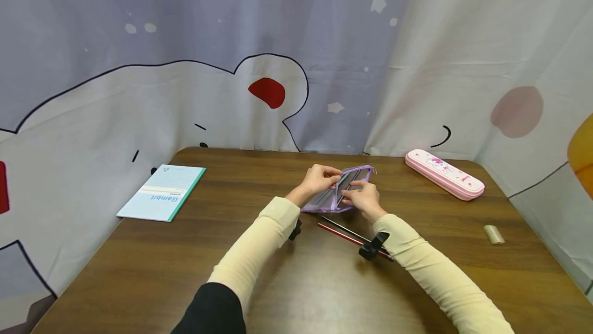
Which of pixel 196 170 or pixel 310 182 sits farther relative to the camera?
pixel 196 170

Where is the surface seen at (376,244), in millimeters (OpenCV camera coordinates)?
(147, 162, 437)

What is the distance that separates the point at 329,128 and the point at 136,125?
0.551 meters

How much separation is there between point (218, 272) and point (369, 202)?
12.25 inches

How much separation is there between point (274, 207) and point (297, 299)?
0.675 ft

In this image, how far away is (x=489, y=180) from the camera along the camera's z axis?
686 millimetres

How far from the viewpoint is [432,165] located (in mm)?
674

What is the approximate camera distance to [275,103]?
2.168 ft

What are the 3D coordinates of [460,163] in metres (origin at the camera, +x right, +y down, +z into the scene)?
(0.547, -0.016, 0.772)

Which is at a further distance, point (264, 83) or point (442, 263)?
point (264, 83)

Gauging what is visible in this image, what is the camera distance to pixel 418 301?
1.426 ft

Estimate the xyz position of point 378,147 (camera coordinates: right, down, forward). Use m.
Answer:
(0.261, -0.076, 0.753)

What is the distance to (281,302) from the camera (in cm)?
43.1

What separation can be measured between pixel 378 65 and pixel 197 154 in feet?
2.094

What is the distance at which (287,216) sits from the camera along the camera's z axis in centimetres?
40.4

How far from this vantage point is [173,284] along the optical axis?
45.0 cm

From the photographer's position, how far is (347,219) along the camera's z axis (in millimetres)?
580

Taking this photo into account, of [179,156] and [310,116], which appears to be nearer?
[310,116]

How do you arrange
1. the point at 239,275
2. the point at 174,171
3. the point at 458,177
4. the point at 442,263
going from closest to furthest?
the point at 239,275 → the point at 442,263 → the point at 458,177 → the point at 174,171

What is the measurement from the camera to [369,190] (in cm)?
50.2

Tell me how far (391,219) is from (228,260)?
0.293 m

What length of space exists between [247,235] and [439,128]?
2.147 feet

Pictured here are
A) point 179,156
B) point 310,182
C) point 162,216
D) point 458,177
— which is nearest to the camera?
point 310,182
